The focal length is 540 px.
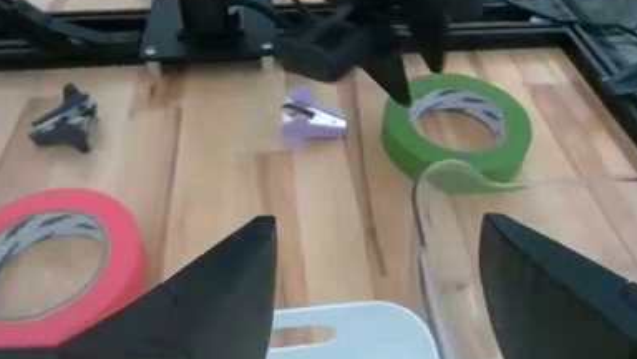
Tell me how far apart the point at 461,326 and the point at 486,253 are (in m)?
0.253

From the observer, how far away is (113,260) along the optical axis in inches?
13.37

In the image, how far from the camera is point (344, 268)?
36.5cm

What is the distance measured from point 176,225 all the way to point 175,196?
27 millimetres

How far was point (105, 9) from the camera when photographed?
587 millimetres

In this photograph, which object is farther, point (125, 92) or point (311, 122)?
point (125, 92)

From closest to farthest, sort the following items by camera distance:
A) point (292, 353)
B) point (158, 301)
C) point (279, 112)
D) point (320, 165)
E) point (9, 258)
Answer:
point (158, 301) → point (292, 353) → point (9, 258) → point (320, 165) → point (279, 112)

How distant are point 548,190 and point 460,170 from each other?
71 millimetres

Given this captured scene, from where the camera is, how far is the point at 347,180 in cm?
42.0

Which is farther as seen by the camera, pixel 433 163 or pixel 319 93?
pixel 319 93

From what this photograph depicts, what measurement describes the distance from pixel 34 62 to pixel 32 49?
0.041 feet

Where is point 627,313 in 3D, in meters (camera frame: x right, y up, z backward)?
(0.038, -0.016, -0.066)

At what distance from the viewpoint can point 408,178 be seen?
423mm

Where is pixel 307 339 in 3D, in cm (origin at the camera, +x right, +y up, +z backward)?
(-0.5, -7.9, -27.4)

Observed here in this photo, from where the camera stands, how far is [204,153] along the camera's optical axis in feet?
1.435

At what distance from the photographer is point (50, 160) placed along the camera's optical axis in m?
0.429

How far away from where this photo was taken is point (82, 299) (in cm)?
32.0

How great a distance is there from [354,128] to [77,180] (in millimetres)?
224

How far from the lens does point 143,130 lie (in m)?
0.455

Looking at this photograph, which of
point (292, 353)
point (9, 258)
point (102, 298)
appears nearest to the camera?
point (292, 353)

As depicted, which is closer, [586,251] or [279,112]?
[586,251]

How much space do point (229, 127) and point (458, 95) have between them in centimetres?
20.2

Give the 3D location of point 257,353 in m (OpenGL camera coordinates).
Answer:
(-0.010, -0.028, -0.090)
